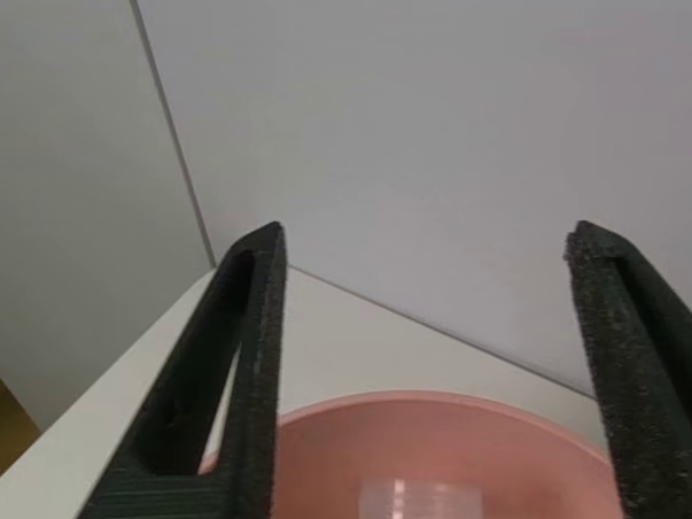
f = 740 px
How far away from the viewer does the surface at (x=467, y=510) sit?
Answer:
21.5 cm.
Which one's further back, the surface at (x=170, y=49) or the bowl at (x=538, y=481)?
Answer:
The surface at (x=170, y=49).
Relative to the camera, is the surface at (x=533, y=195) farther off than the surface at (x=674, y=29)?
Answer:
Yes.
Between the surface at (x=160, y=216) and the surface at (x=564, y=513), which is at greater depth?
Answer:
The surface at (x=160, y=216).
Given 72 cm, is the surface at (x=134, y=232) nearer the camera than that?
Answer:
Yes.
